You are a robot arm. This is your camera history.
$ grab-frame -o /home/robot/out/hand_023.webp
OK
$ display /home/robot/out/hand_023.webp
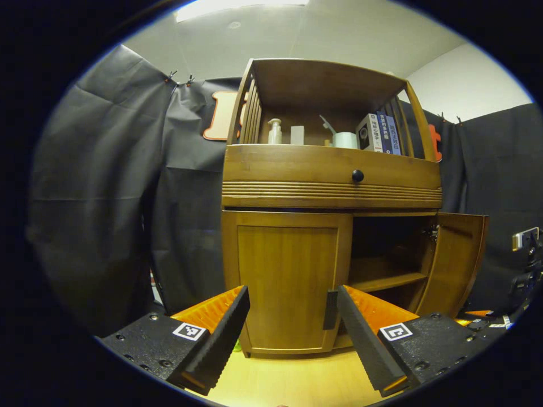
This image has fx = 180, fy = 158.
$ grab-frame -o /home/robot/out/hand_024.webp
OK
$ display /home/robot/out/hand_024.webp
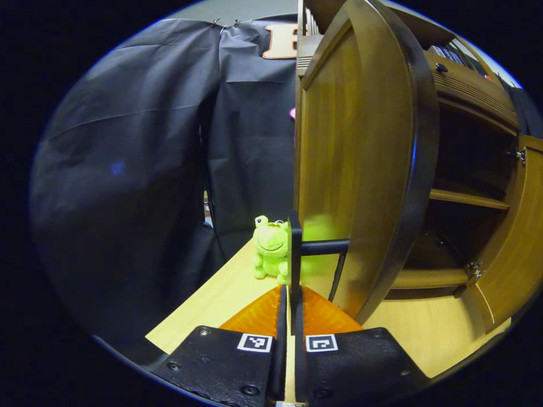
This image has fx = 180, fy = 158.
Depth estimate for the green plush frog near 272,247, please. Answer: 17.4 inches
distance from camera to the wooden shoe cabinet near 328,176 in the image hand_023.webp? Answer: 13.7 inches
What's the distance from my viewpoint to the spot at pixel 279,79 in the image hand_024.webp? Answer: 22.7 inches
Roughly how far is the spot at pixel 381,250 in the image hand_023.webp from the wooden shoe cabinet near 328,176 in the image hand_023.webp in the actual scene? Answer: 19.7 inches
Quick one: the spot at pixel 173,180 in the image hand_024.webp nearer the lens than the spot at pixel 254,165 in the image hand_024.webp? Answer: yep
